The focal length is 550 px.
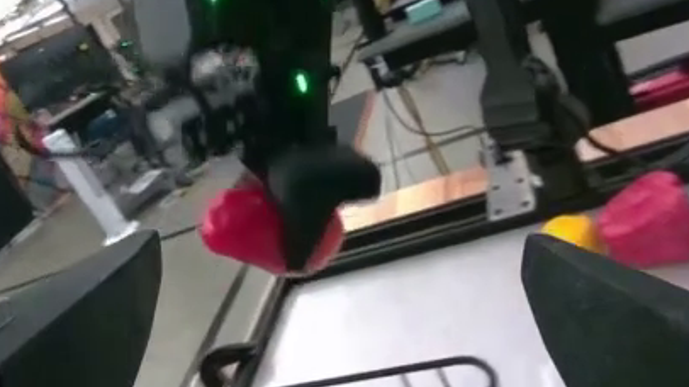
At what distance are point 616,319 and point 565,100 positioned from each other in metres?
0.55

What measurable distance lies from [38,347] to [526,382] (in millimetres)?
464

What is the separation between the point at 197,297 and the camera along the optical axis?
262.8cm

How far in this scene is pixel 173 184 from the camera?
4308mm

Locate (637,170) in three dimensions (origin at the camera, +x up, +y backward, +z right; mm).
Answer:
(26, -618, 313)

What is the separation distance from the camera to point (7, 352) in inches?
2.31

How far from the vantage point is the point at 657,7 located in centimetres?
87.0

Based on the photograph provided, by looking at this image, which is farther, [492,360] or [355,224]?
[355,224]

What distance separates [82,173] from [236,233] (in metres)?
3.67

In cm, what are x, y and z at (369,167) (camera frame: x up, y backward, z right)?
(1.7, -34.3, 1.4)

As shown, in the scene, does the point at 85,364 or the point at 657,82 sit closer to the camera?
the point at 85,364

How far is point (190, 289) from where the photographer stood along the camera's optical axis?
107.93 inches

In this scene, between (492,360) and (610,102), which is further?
(610,102)

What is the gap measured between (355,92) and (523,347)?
3.75 meters

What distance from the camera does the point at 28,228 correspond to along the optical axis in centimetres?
483.2

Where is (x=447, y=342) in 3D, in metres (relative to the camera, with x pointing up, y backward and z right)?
(-0.140, -0.542, 0.096)

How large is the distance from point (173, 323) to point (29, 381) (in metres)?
2.64

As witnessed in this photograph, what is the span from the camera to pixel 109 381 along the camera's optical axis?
8.3 cm

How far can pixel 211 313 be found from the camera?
2.46m

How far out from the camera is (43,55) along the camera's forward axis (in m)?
3.59

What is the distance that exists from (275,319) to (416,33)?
0.64 metres

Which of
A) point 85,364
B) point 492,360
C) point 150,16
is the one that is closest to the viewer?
point 85,364

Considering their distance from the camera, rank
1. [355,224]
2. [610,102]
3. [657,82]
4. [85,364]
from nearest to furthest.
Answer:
[85,364]
[355,224]
[610,102]
[657,82]
